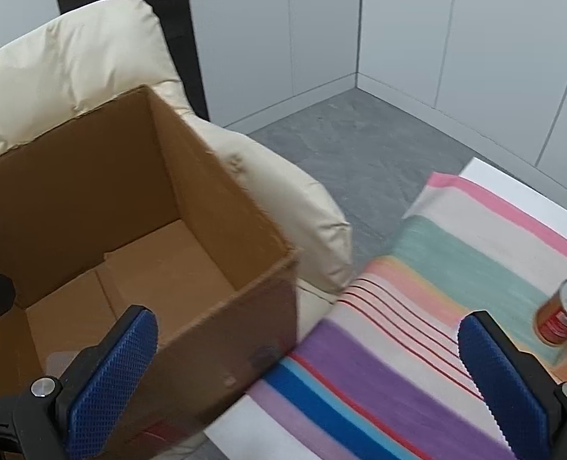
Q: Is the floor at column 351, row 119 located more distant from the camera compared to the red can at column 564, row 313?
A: yes
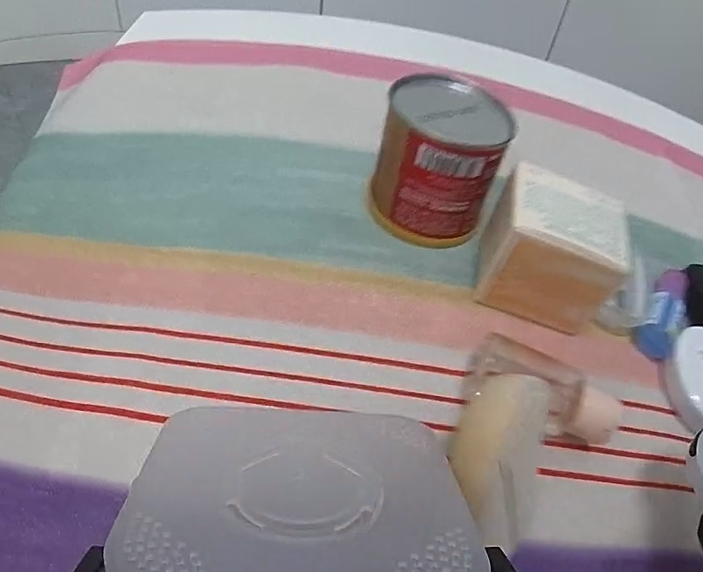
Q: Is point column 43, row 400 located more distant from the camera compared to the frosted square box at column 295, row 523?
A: yes
